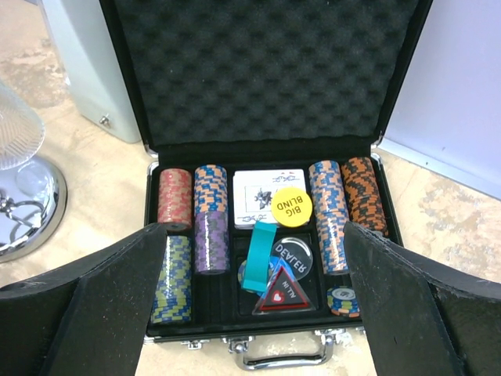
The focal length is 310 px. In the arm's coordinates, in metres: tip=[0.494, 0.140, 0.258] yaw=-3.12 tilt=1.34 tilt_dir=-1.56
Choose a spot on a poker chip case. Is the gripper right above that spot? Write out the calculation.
Poker chip case: at (240, 85)
Spot straight below the gripper: (248, 296)
Error right in the picture: about -0.013 m
Error up in the picture: about 0.207 m
Picture right, in the arm's axes = (cos(yaw), sin(yaw)) = (cos(-3.12), sin(-3.12)) = (-1.000, -0.022)
Picture up, in the arm's axes = (-sin(yaw), cos(yaw)) = (0.022, -1.000)
Move = error right * picture right + error up * picture up = -0.013 * (-1.000, -0.022) + 0.207 * (0.022, -1.000) = (0.018, -0.207) m
Goal = tip + move = (0.494, 0.140) + (0.018, -0.207) = (0.512, -0.067) m
Distance to move = sqrt(0.018^2 + (-0.207)^2) = 0.208 m
Lined up (within 0.02 m)? 0.208 >= 0.02, so no
